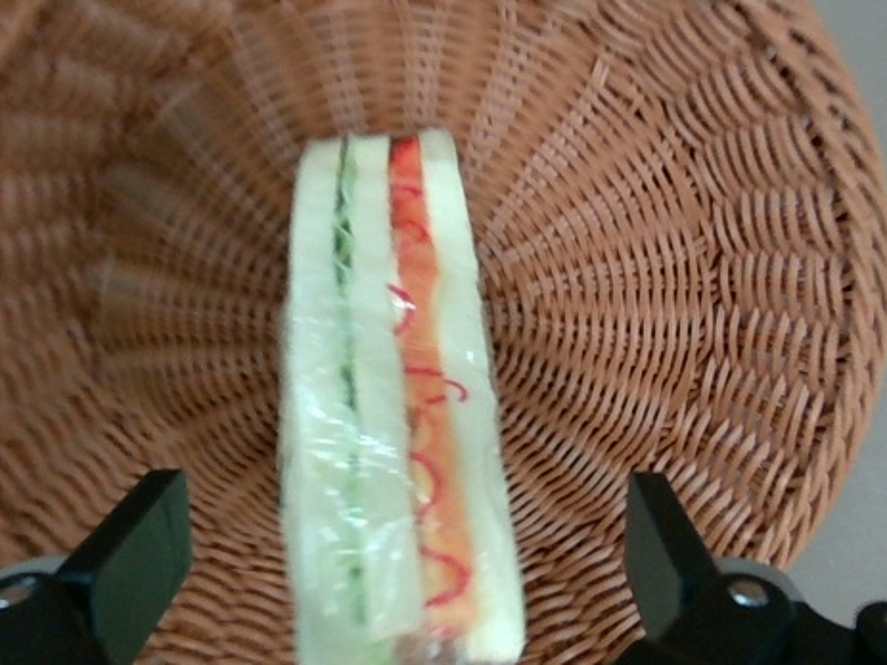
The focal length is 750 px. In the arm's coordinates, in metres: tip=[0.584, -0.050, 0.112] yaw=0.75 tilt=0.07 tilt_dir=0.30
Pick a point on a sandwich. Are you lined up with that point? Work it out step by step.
Sandwich: at (395, 426)
Going straight down, the gripper lands at: (413, 475)
Offset right in the image ≈ -0.004 m
Offset up in the image ≈ 0.008 m
Image right, in the arm's axes = (cos(yaw), sin(yaw)) = (cos(0.75), sin(0.75)) = (0.732, 0.682)
Image up, in the arm's axes = (-sin(yaw), cos(yaw)) = (-0.682, 0.732)
Move = offset right × image right + offset up × image up = -0.004 × (0.732, 0.682) + 0.008 × (-0.682, 0.732) = (-0.008, 0.003) m
New position = tip + move = (0.584, -0.050) + (-0.008, 0.003) = (0.576, -0.047) m
Distance to move = √((-0.008)² + 0.003²) = 0.009 m
Lined up (within 0.02 m)? 0.009 < 0.02, so yes
